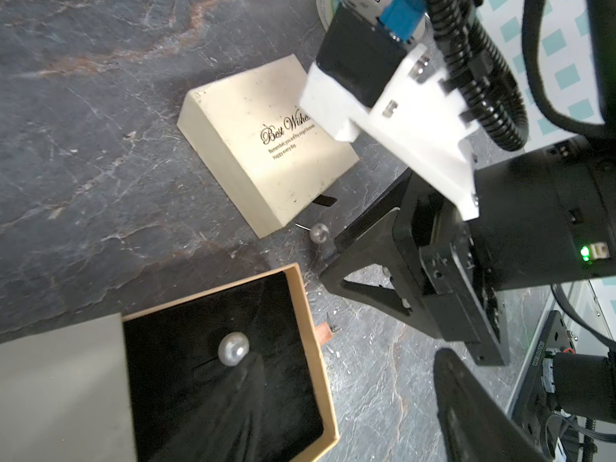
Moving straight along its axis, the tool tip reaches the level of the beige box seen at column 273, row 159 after 9.2 centimetres.
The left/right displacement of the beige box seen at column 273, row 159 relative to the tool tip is 4.1 centimetres left.
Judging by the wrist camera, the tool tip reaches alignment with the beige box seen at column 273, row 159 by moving up.
